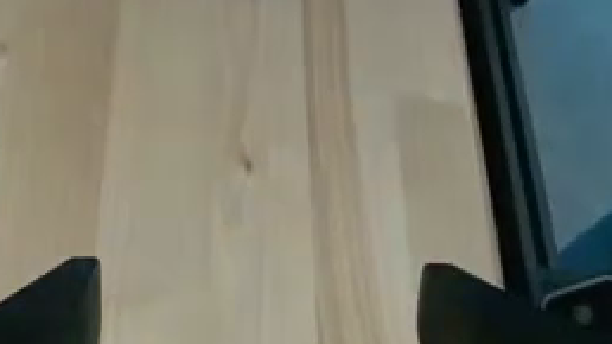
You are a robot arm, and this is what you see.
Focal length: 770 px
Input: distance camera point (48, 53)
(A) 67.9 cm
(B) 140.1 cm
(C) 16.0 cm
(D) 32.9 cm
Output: (D)
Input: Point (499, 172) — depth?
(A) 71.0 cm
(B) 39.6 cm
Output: (B)
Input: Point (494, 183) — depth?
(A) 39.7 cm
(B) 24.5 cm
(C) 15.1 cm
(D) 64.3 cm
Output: (A)
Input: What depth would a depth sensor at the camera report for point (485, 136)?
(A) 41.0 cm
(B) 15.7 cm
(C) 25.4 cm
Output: (A)
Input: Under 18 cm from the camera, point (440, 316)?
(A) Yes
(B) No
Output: (A)
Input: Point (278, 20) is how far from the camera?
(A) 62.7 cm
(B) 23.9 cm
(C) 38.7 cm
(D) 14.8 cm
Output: (C)
